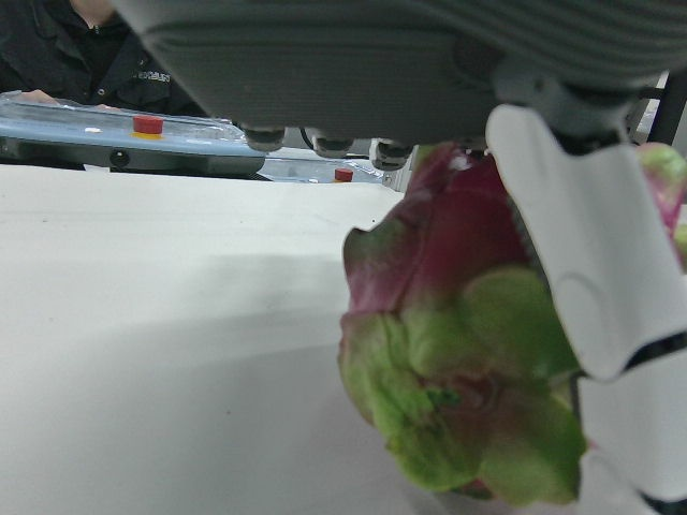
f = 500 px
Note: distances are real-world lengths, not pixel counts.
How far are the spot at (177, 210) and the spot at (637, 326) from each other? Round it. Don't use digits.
thirty-four centimetres
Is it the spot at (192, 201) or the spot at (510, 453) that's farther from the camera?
the spot at (192, 201)
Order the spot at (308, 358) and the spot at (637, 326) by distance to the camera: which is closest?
the spot at (637, 326)
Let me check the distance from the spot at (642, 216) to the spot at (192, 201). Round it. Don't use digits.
thirty-six centimetres
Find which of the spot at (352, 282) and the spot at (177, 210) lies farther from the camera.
the spot at (177, 210)
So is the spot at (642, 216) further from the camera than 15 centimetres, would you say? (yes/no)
no
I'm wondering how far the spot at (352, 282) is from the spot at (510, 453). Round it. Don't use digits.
six centimetres
